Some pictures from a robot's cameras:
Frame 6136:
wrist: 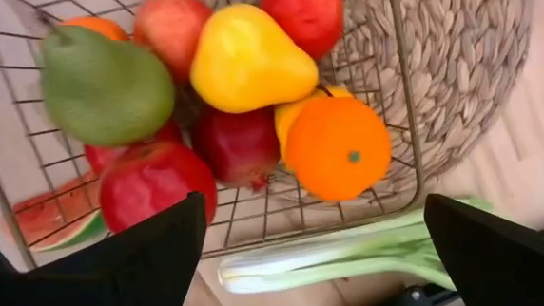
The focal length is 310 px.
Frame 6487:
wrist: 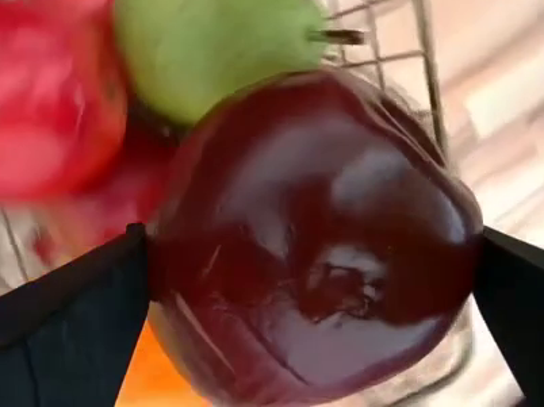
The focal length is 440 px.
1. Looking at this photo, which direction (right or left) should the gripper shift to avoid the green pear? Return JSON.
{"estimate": "right"}
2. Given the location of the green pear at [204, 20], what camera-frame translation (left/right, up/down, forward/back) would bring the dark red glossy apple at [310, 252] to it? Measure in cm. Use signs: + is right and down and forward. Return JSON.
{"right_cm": -3.2, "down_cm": -6.9, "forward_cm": 8.0}
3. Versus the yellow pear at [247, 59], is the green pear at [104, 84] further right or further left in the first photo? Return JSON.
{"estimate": "left"}
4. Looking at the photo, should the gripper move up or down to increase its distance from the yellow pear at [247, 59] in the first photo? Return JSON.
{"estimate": "down"}
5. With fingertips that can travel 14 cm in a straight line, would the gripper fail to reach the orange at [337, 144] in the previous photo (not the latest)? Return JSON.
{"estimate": false}
